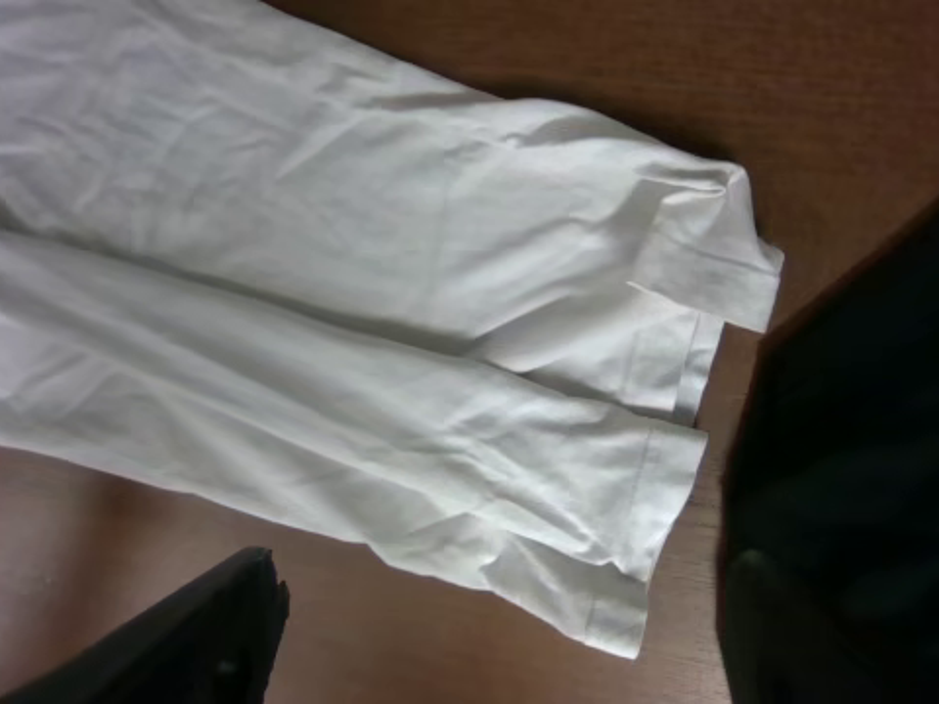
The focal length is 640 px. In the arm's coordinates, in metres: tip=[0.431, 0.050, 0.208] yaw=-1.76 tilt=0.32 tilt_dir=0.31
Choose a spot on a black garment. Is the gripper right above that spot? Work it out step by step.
Black garment: at (930, 489)
Spot straight below the gripper: (574, 360)
Offset right in the image ≈ 0.156 m
Offset up in the image ≈ -0.051 m
Image right, in the arm's axes = (cos(yaw), sin(yaw)) = (cos(-1.76), sin(-1.76)) = (-0.188, -0.982)
Image up, in the arm's axes = (-sin(yaw), cos(yaw)) = (0.982, -0.188)
Move = offset right × image right + offset up × image up = 0.156 × (-0.188, -0.982) + (-0.051) × (0.982, -0.188) = (-0.079, -0.144) m
Goal = tip + move = (0.431, 0.050) + (-0.079, -0.144) = (0.352, -0.094) m
Length of the move = √((-0.079)² + (-0.144)²) = 0.164 m
Lined up (within 0.02 m)? 0.164 ≥ 0.02, so no
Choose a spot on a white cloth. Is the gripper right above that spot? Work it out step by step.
White cloth: at (300, 282)
Spot straight below the gripper: (574, 360)
Offset right in the image ≈ -0.140 m
Offset up in the image ≈ 0.034 m
Image right, in the arm's axes = (cos(yaw), sin(yaw)) = (cos(-1.76), sin(-1.76)) = (-0.188, -0.982)
Image up, in the arm's axes = (-sin(yaw), cos(yaw)) = (0.982, -0.188)
Move = offset right × image right + offset up × image up = -0.140 × (-0.188, -0.982) + 0.034 × (0.982, -0.188) = (0.060, 0.131) m
Goal = tip + move = (0.431, 0.050) + (0.060, 0.131) = (0.491, 0.181) m
Length of the move = √(0.060² + 0.131²) = 0.144 m
Lined up (within 0.02 m)? 0.144 ≥ 0.02, so no
